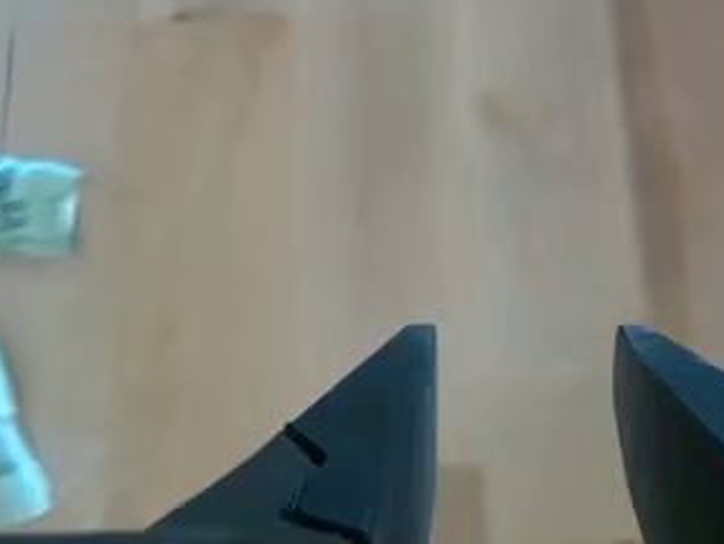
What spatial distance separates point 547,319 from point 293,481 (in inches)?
5.64

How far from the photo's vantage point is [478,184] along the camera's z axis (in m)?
0.210

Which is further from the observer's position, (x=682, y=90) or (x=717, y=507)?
(x=682, y=90)

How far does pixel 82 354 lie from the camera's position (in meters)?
0.217

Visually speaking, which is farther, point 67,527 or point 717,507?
point 67,527

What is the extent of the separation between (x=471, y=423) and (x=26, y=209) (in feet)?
0.405

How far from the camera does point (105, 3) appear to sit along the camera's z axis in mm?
235

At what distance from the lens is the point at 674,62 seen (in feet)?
0.685

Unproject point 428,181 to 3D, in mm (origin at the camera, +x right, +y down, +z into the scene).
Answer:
(18, -23, 213)

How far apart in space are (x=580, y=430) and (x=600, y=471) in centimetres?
1.0

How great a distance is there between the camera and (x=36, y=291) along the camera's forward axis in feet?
0.727

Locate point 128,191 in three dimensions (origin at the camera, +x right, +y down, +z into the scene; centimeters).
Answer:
(-6.0, -2.1, 22.3)

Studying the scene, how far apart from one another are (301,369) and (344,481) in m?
0.141

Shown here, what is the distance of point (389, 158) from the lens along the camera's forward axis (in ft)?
0.706

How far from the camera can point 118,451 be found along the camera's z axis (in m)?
0.211

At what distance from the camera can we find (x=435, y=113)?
0.708ft

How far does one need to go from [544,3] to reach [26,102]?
142 mm

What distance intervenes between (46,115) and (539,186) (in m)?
0.132

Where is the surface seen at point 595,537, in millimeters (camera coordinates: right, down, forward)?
(55, 62, 191)

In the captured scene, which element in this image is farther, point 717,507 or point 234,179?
point 234,179

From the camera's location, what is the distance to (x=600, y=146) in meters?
0.208
